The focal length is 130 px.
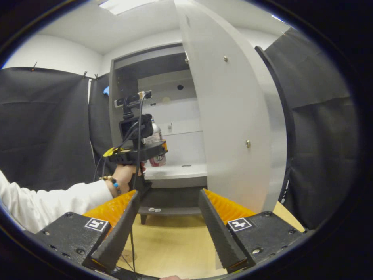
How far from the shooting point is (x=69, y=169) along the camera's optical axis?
61.8cm

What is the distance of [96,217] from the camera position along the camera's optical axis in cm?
6.4

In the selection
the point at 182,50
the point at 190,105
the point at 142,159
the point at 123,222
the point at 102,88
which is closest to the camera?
the point at 123,222

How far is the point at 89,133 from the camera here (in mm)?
866

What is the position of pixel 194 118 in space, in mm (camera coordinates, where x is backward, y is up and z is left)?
(-669, 127, -44)

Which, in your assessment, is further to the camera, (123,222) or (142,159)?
(142,159)

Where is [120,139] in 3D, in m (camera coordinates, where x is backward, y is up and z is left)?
(-0.467, 0.006, 0.266)

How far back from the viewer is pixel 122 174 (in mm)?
243

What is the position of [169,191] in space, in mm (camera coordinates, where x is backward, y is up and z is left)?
(-671, -334, 90)

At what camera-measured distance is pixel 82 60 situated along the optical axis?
0.754 metres

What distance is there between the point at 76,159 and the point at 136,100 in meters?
0.874

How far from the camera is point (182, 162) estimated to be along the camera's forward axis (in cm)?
65.7

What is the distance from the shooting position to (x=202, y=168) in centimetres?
47.4

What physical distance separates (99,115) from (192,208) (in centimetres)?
106.0

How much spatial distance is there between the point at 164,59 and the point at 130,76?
0.243m

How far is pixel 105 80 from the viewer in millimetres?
920

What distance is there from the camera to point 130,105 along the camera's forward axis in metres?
0.287

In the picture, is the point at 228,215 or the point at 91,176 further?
the point at 91,176

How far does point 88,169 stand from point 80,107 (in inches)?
24.51

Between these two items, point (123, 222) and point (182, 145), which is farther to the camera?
point (182, 145)

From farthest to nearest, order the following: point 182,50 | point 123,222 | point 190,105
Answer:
1. point 190,105
2. point 182,50
3. point 123,222

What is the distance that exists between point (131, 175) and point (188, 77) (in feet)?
2.151

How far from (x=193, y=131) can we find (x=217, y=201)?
572 mm
